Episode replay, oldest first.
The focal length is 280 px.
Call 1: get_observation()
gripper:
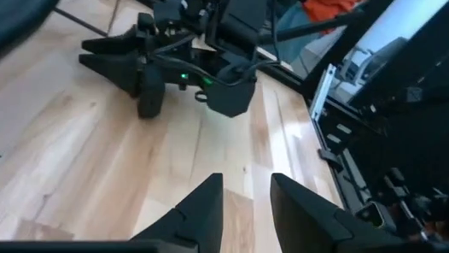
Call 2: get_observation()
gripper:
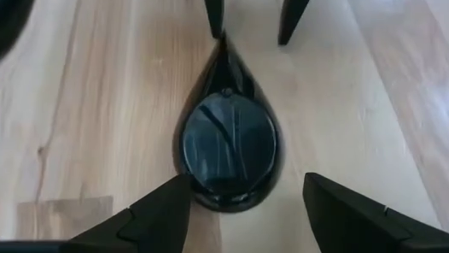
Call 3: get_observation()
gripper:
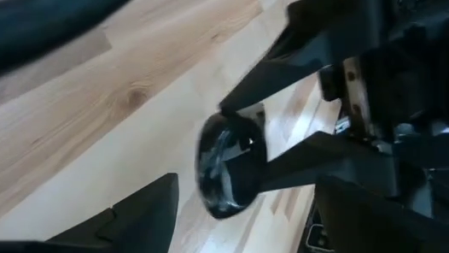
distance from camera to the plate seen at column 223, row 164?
about 118 millimeters
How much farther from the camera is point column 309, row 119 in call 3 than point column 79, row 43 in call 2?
357 millimeters
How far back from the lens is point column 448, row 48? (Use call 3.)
about 131 millimeters
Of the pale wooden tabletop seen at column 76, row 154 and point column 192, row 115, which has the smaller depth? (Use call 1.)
the pale wooden tabletop seen at column 76, row 154
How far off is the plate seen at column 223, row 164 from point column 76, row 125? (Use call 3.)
about 102 millimeters
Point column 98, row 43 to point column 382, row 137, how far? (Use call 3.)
about 190 millimeters
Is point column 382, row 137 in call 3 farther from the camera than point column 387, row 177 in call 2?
yes
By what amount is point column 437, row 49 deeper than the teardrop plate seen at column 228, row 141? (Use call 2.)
about 41 millimeters
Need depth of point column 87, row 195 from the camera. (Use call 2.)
about 115 millimeters
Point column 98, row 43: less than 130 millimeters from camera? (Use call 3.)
no
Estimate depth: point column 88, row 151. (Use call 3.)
about 169 millimeters
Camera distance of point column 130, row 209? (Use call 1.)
about 261 millimeters
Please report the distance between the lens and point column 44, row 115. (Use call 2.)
about 134 millimeters
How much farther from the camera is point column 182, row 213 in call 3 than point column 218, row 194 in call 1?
143 millimeters
